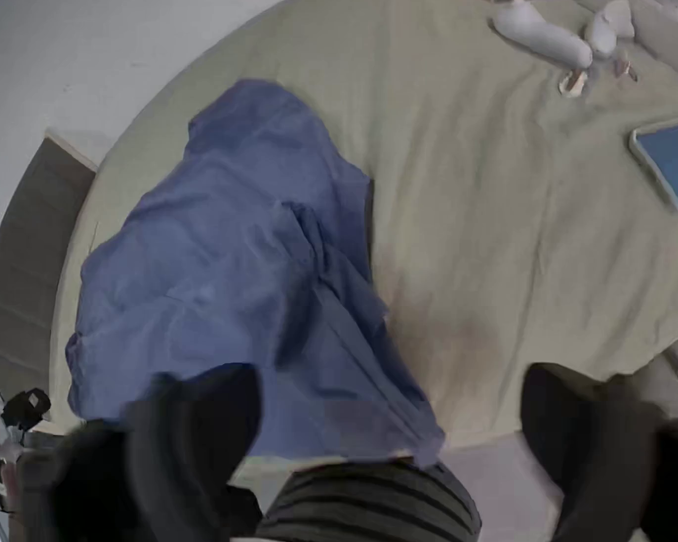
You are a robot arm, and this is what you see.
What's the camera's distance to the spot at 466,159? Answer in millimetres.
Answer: 174 mm
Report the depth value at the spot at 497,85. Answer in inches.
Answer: 7.2 in
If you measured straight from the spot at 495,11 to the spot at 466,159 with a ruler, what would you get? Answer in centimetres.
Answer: 28.3 cm
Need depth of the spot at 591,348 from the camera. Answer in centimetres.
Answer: 10.8 cm
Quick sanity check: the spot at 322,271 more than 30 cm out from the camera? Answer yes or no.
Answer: no
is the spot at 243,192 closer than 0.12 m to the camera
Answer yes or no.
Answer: no
